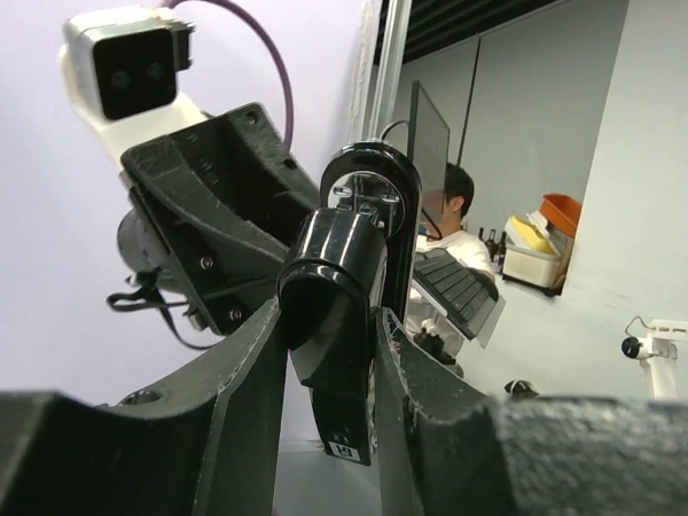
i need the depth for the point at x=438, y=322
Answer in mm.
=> 1564 mm.
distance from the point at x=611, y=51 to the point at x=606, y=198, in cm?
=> 92.5 cm.
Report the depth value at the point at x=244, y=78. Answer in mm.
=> 803 mm.
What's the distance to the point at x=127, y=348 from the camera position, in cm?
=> 75.9 cm.
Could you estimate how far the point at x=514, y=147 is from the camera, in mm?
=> 3205 mm.
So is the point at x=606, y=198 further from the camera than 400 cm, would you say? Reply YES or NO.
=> NO.
